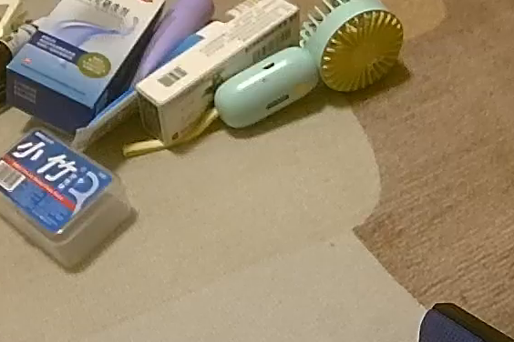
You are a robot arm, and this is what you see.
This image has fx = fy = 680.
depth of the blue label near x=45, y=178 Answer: 0.393m
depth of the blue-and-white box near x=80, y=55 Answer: 0.446m
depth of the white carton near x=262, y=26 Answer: 0.446m
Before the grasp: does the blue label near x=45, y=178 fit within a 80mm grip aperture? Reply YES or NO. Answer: YES
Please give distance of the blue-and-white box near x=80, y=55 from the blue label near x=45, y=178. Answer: 0.096m
